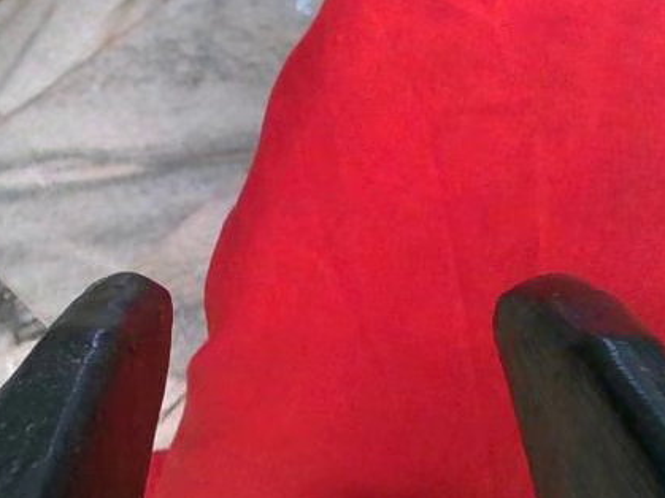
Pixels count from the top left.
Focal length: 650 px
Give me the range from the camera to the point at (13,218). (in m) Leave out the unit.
0.705
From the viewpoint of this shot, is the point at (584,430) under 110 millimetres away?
yes
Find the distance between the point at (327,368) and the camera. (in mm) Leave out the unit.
300
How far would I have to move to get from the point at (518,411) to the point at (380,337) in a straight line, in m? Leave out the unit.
0.183
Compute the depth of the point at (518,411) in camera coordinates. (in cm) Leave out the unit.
9.6
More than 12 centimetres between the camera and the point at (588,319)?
no
